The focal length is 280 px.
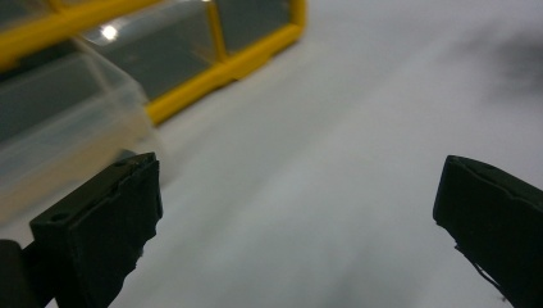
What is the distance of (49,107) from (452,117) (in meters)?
0.35

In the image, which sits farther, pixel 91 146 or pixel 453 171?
pixel 91 146

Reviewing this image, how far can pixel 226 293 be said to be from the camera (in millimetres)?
178

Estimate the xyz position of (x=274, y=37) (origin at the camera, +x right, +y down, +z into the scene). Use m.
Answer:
(0.004, -0.144, 0.345)

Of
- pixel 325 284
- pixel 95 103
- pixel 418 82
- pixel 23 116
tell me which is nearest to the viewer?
pixel 95 103

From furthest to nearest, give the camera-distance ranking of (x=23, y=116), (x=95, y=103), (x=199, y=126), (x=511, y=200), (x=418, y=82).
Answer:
(x=418, y=82), (x=199, y=126), (x=23, y=116), (x=95, y=103), (x=511, y=200)

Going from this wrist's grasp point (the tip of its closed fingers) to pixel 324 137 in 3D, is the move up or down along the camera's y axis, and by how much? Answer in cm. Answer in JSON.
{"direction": "up", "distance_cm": 2.3}

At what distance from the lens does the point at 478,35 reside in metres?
0.37

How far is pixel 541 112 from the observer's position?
0.869ft

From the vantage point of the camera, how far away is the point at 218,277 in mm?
184

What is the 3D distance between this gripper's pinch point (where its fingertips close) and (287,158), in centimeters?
13.4

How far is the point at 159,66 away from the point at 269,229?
0.18 meters

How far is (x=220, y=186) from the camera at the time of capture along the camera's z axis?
0.761 ft

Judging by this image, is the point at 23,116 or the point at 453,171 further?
the point at 23,116

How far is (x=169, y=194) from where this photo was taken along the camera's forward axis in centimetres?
22.9

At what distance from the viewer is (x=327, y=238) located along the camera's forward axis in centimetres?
19.8

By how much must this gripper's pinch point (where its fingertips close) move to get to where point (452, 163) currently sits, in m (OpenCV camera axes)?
(0.044, -0.005, -0.032)

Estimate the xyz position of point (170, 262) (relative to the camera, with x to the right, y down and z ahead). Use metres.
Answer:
(-0.070, 0.075, 0.192)

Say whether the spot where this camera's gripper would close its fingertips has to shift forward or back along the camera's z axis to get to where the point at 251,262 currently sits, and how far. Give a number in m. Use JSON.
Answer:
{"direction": "forward", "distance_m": 0.076}

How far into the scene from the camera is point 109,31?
209mm

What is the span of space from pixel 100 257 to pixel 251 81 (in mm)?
289

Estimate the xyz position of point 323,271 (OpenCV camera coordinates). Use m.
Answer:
(0.034, 0.077, 0.183)

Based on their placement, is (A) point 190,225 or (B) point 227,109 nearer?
(A) point 190,225

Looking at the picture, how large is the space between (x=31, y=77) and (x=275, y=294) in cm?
21.9

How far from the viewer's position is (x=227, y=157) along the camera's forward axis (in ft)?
0.83

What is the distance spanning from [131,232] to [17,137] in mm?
203

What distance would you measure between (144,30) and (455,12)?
436 millimetres
